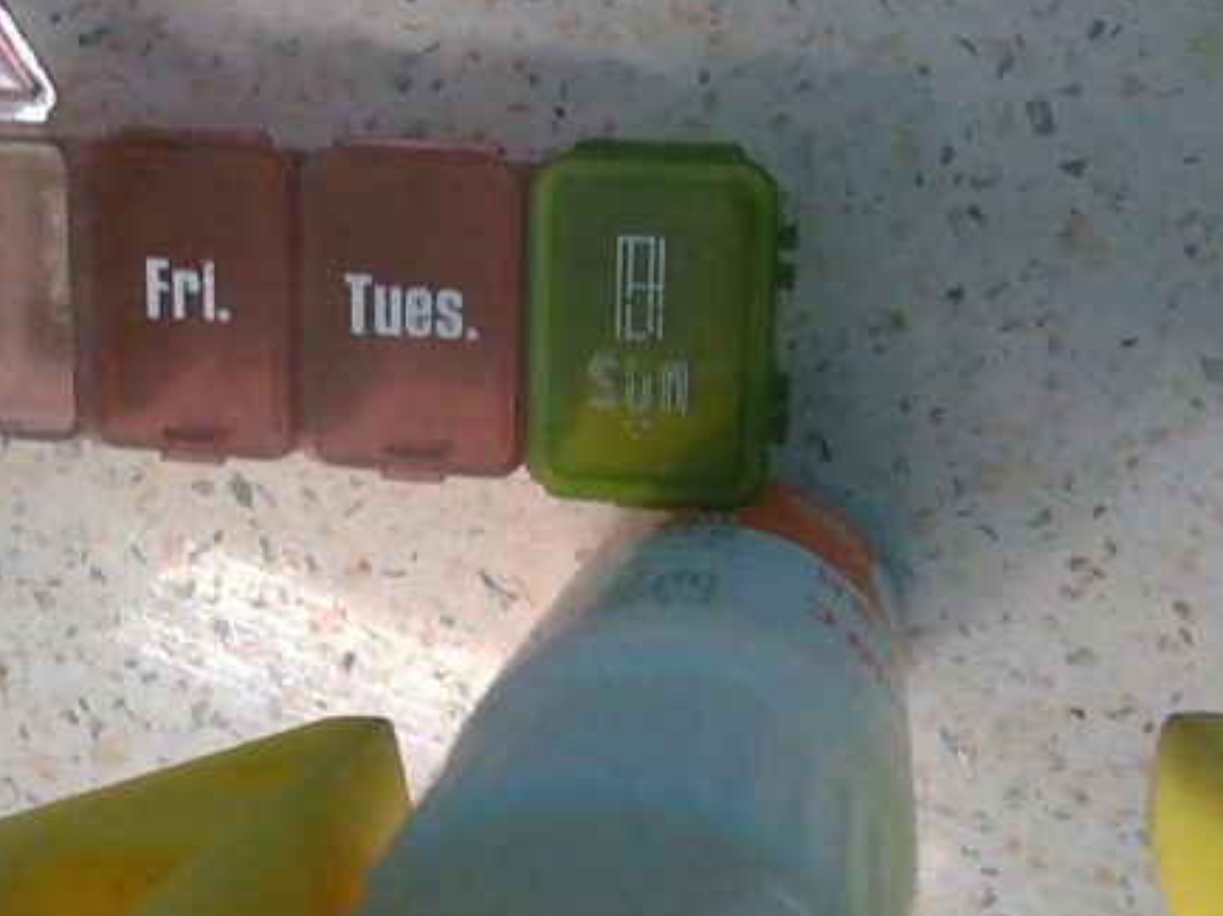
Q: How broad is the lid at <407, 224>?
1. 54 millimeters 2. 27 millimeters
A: 2.
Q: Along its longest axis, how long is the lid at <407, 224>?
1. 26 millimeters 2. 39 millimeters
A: 2.
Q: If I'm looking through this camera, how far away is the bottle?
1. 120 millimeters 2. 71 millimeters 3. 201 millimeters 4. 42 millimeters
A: 2.
